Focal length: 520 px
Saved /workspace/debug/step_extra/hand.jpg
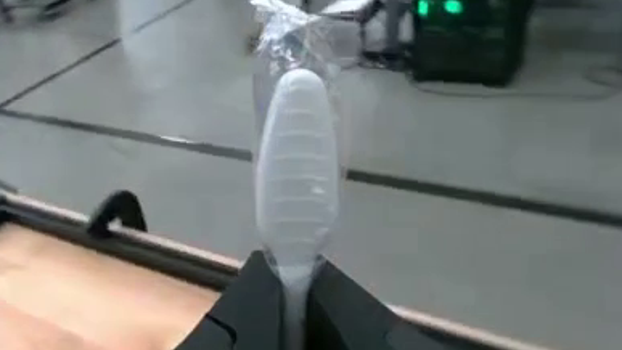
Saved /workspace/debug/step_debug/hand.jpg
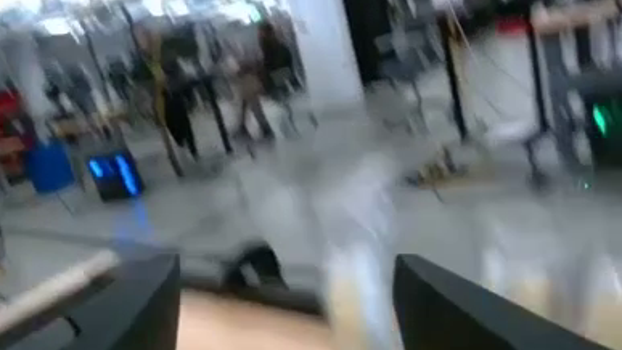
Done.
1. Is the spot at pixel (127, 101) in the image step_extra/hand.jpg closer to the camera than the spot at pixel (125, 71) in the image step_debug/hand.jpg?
yes
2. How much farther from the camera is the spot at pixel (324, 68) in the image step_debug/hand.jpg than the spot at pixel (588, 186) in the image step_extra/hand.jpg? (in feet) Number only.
13.1
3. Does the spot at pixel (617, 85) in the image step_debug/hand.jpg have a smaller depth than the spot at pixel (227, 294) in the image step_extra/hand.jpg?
no
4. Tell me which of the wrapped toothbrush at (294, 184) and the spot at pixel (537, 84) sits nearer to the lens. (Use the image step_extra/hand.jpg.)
wrapped toothbrush at (294, 184)
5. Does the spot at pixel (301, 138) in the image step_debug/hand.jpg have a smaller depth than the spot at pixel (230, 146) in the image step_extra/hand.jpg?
no
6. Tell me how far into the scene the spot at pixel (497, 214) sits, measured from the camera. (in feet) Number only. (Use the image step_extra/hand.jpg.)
6.5
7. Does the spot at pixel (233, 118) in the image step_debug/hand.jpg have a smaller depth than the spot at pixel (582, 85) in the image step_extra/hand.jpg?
no
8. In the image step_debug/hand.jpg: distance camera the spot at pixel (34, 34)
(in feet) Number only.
17.1
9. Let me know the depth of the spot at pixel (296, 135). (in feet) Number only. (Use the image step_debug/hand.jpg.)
19.0
